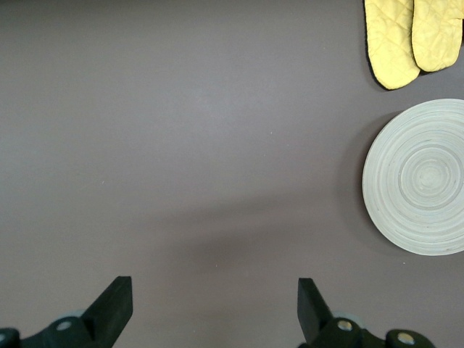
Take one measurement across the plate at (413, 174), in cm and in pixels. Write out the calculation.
True size ~ 28.1 cm
Edges: (413, 106), (413, 252)
Size in pixels = 252 - 106 = 146 px
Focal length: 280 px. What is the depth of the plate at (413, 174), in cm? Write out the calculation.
Distance from the camera = focal length * true size / size in pixels = 280 * 28.1 / 146 = 53.9 cm
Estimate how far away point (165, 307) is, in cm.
57.5
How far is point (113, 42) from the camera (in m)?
0.519
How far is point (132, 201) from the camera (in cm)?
55.1
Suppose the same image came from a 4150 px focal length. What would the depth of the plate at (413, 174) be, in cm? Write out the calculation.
Distance from the camera = focal length * true size / size in pixels = 4150 * 28.1 / 146 = 798.7 cm
